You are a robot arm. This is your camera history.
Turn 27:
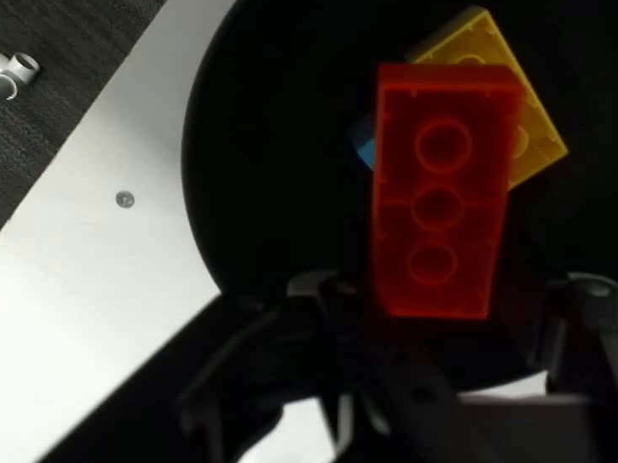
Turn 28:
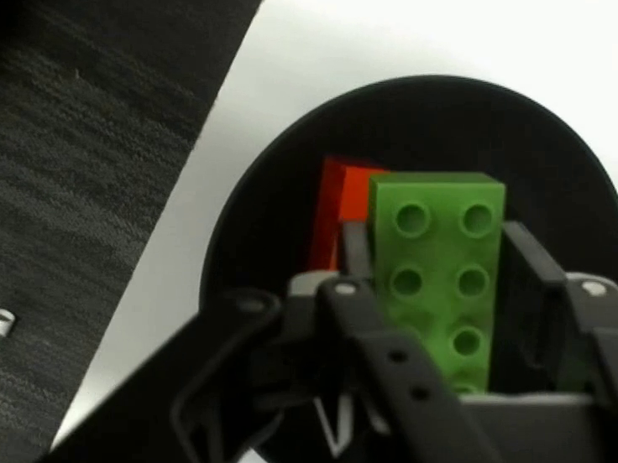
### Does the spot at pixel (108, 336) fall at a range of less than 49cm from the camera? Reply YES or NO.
YES.

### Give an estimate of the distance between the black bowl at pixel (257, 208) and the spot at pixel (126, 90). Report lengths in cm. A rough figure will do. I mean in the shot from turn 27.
8cm.

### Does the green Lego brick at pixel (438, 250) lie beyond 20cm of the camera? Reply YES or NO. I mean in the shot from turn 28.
NO.

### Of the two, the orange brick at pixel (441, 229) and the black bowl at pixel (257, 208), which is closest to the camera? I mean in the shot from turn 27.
The orange brick.

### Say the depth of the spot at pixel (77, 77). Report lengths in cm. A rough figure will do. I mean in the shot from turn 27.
113cm.

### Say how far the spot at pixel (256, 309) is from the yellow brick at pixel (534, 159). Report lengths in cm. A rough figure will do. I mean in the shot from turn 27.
15cm.

